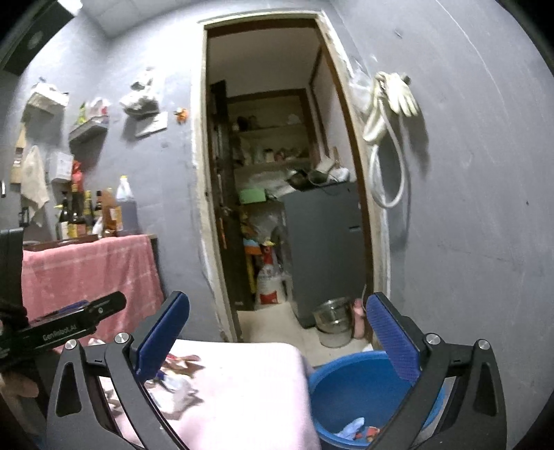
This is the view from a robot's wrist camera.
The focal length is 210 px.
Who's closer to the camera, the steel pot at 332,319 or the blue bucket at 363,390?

the blue bucket

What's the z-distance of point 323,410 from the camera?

about 34.3 centimeters

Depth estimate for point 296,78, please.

about 177.0 centimeters

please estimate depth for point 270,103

about 204.4 centimeters

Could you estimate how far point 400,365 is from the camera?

about 6.6 centimeters

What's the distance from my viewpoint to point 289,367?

about 31.2 centimeters

